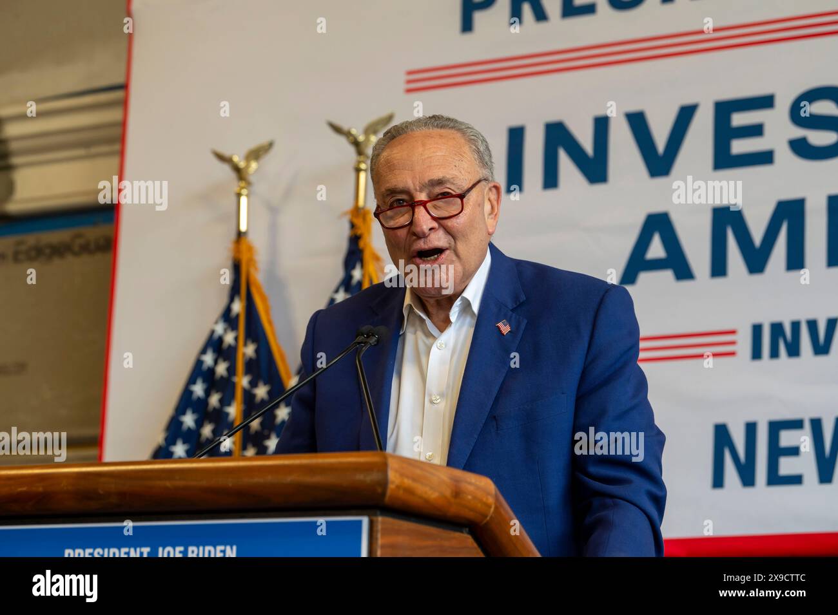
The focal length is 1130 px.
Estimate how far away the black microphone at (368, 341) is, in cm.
251.0
